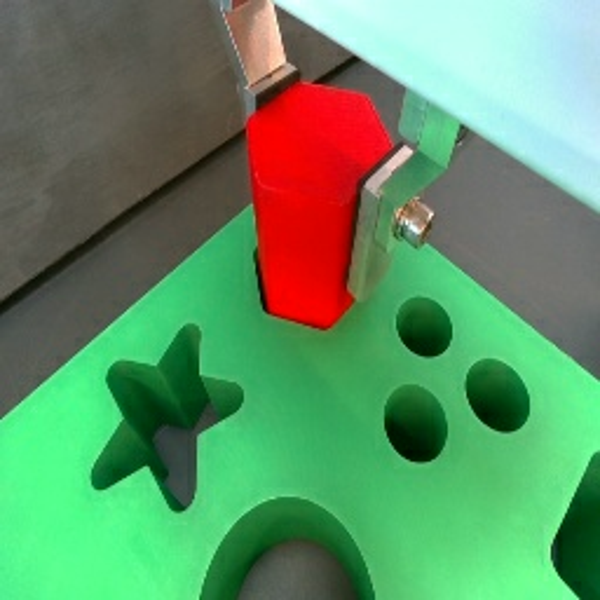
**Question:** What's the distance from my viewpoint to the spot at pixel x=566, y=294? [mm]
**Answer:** ~206 mm

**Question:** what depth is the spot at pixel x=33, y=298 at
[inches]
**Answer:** ~9.1 in

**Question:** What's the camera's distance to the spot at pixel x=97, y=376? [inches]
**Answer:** ~5.7 in

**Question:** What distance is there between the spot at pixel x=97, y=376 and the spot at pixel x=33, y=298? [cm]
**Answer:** ~12.6 cm

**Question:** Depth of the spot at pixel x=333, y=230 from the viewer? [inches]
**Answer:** ~4.5 in

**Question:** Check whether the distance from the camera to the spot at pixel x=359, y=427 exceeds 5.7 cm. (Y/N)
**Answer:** Y

